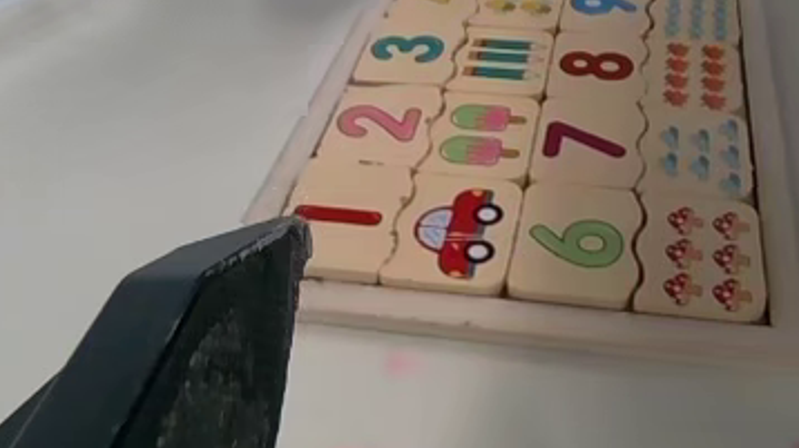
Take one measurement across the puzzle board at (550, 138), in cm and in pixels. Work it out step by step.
True size ≈ 12.7 cm
Edge pixels: (305, 119), (783, 156)
Apparent size = sqrt((783 - 305)^2 + (156 - 119)^2) = 479 px
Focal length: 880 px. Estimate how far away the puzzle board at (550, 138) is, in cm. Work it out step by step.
Distance = focal length * true size / apparent size = 880 * 12.7 / 479 = 23.3 cm
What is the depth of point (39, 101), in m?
0.246
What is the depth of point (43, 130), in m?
0.235
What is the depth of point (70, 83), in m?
0.253
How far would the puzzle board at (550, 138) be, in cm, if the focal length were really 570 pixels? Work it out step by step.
Distance = focal length * true size / apparent size = 570 * 12.7 / 479 = 15.1 cm
